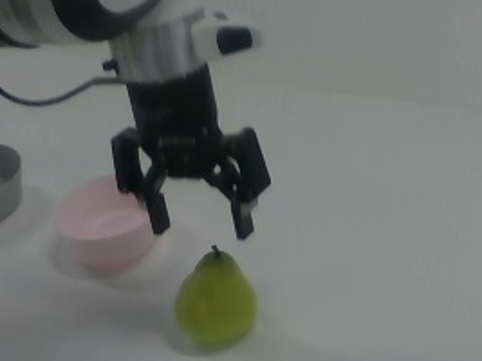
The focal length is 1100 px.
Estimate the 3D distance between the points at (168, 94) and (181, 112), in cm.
2.0
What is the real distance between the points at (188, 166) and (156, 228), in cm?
9.1
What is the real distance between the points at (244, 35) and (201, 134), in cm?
9.6
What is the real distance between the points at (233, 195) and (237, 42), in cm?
13.6
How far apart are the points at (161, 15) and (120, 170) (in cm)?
18.2
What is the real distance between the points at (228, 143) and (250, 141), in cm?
1.9
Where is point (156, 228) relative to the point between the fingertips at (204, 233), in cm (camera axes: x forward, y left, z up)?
0.9, 4.6, 0.4
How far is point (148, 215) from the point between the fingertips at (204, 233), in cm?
5.6
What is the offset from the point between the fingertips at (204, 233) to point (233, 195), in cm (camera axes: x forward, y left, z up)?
-5.1, -2.8, 3.8
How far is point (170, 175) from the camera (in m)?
0.997
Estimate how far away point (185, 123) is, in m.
0.944
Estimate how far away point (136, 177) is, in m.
1.039
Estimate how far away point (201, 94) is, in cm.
94.9
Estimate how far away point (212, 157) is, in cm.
96.8
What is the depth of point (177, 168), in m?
0.989
